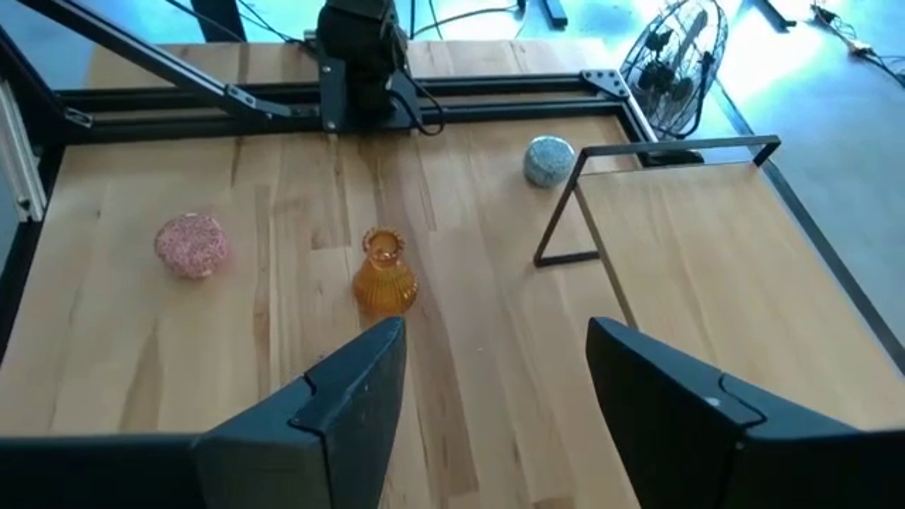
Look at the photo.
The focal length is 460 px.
Query: How should the gripper move laterally to back off from the amber candle stick holder near (382, 272): to the right or to the left?
A) left
B) right
Result: B) right
Query: Could you check whether the squat pink holder near (191, 243) is right or left of the gripper in this image?
A) left
B) right
Result: A) left
Query: Does a forward move of 0.15 m take the gripper's fingertips past the squat pink holder near (191, 243)?
A) Yes
B) No
Result: B) No
